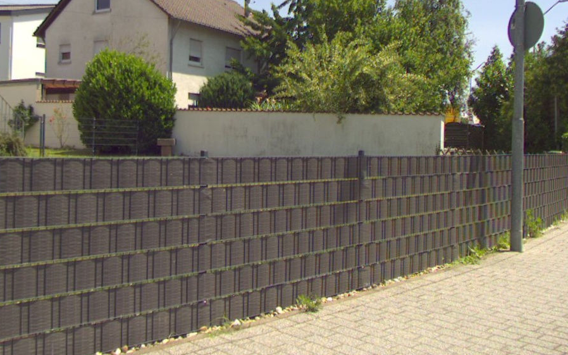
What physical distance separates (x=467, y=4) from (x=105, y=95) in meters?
22.7

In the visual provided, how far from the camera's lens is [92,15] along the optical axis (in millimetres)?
33014

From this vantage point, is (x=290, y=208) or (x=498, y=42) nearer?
(x=290, y=208)

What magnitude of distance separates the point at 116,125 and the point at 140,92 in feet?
4.58

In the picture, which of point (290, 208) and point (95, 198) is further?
point (290, 208)

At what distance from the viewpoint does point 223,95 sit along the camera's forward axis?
1262 inches

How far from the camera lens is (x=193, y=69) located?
1276 inches

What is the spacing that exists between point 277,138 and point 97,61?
7.49 meters

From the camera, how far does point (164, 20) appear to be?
3054cm

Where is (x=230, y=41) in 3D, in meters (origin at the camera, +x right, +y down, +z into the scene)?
(-3.06, -7.43, 35.23)

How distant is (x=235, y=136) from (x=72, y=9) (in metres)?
18.0

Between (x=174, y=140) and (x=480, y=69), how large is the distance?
1467 centimetres

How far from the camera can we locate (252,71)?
37.3 metres

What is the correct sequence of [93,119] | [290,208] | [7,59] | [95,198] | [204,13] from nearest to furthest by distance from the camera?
[95,198], [290,208], [93,119], [204,13], [7,59]

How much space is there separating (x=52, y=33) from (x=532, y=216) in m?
31.4

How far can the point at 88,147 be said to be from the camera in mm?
22094

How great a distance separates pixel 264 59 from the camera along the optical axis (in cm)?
3488

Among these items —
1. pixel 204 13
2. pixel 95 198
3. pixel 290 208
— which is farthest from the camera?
pixel 204 13

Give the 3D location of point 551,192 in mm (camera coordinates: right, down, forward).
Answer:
(4302, 203, 11042)

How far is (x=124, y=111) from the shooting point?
21281mm

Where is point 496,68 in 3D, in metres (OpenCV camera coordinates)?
(9.31, -4.70, 29.35)

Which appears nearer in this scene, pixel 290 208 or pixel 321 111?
pixel 290 208

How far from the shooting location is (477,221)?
8627 mm
